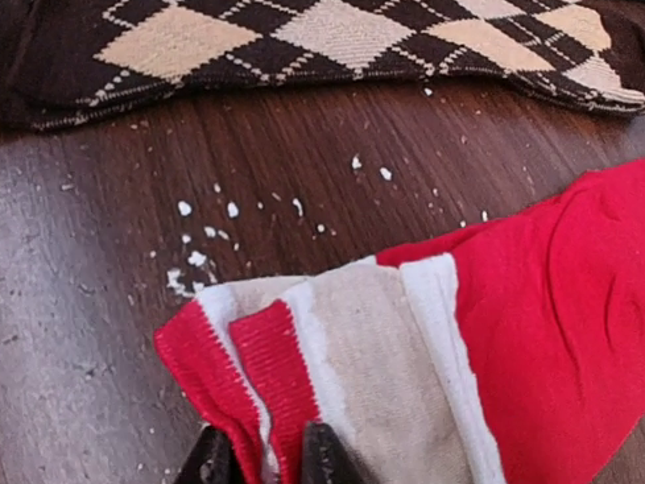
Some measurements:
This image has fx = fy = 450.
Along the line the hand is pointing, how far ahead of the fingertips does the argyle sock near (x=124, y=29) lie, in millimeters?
85 mm

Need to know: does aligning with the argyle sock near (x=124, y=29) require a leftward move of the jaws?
yep

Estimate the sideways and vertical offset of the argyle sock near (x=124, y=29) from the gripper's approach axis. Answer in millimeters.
47 mm left and 86 mm up

